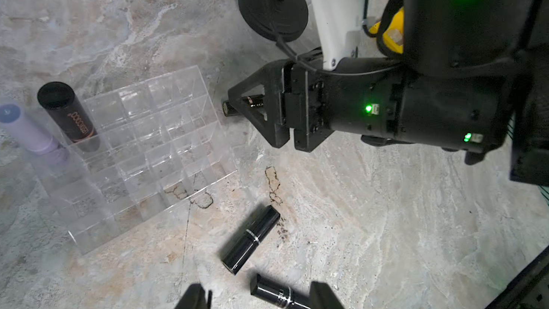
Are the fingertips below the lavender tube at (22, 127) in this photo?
Yes

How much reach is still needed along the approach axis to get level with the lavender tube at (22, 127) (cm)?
8.3 cm

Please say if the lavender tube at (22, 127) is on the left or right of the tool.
Left

